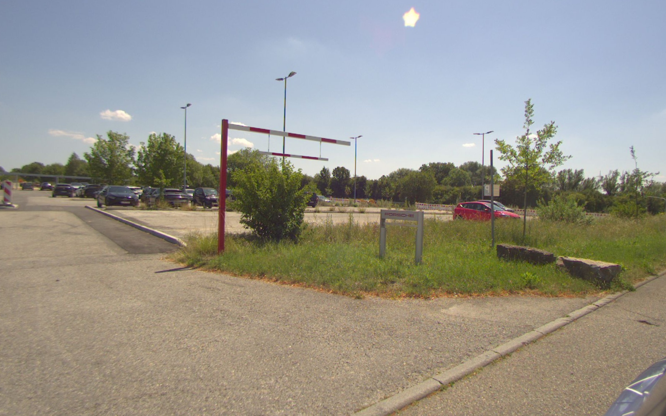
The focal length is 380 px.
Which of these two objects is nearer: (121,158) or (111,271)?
(111,271)

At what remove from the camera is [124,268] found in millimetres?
6650

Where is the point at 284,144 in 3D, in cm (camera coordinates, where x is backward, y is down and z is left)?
(-2902, -470, 375)

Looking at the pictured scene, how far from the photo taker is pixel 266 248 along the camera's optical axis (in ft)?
26.7

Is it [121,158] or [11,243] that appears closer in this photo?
[11,243]

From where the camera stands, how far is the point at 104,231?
38.5 feet

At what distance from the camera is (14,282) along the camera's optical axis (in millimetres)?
5526

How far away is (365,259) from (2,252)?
7175mm

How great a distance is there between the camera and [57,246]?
842 cm

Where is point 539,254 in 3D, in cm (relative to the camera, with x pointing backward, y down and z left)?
(-858, 102, -471)

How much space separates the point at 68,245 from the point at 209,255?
11.6 ft

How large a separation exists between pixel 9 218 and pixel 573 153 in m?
20.1

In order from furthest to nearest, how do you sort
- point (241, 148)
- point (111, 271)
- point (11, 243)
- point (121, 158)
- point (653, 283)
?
1. point (241, 148)
2. point (121, 158)
3. point (11, 243)
4. point (653, 283)
5. point (111, 271)

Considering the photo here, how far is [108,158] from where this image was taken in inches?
1910

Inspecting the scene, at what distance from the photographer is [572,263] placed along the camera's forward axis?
7.33 meters

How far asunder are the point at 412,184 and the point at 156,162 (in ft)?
155

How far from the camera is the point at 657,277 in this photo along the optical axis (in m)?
7.86

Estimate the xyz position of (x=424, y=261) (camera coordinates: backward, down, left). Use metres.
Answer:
(-7.80, 1.08, -1.91)

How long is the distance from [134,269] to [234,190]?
356 cm

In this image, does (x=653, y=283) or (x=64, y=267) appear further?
(x=653, y=283)

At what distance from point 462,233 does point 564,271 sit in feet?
15.7

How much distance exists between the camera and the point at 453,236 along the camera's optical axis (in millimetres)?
11543

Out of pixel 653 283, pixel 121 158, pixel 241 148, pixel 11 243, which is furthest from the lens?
pixel 241 148
